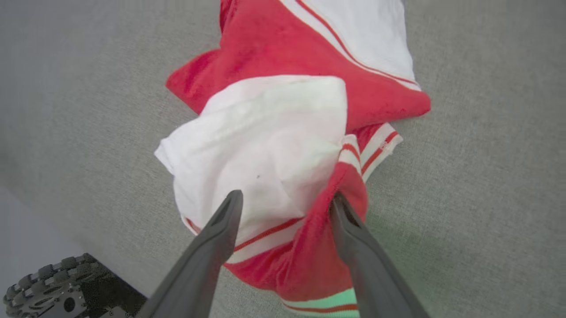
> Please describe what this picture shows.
Two dark gripper fingers are positioned at a crumpled red and white striped piece of fabric lying on a grey surface, with a black textured object in the lower left corner.
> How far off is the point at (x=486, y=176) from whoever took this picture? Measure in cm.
I'd say 14.6 cm.
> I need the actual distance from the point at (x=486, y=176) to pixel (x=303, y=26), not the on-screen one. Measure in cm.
Just about 15.9 cm.
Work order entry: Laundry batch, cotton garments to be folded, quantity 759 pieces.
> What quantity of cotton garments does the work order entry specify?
759 pieces.
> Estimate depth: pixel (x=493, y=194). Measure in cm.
14.4 cm or so.
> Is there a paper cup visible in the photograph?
No, there is not.
